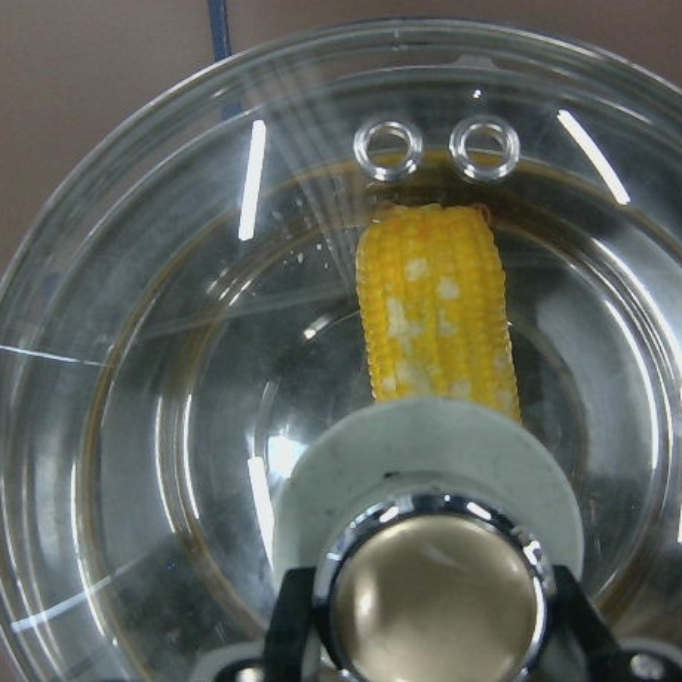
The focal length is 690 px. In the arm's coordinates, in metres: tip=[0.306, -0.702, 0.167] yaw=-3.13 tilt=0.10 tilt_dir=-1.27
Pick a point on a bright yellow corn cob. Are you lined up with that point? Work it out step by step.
Bright yellow corn cob: pixel (430, 275)
Spot straight below the gripper: (422, 604)
Error right in the picture ~ 0.007 m
Error up in the picture ~ 0.082 m
Picture right, in the arm's axes = (cos(yaw), sin(yaw)) = (cos(-3.13), sin(-3.13)) = (-1.000, -0.012)
Picture up, in the arm's axes = (-sin(yaw), cos(yaw)) = (0.012, -1.000)
Move = error right * picture right + error up * picture up = 0.007 * (-1.000, -0.012) + 0.082 * (0.012, -1.000) = (-0.006, -0.082) m
Goal = tip + move = (0.306, -0.702) + (-0.006, -0.082) = (0.300, -0.784) m
Distance to move = sqrt((-0.006)**2 + (-0.082)**2) = 0.082 m
Lined up (within 0.02 m)? 0.082 >= 0.02, so no
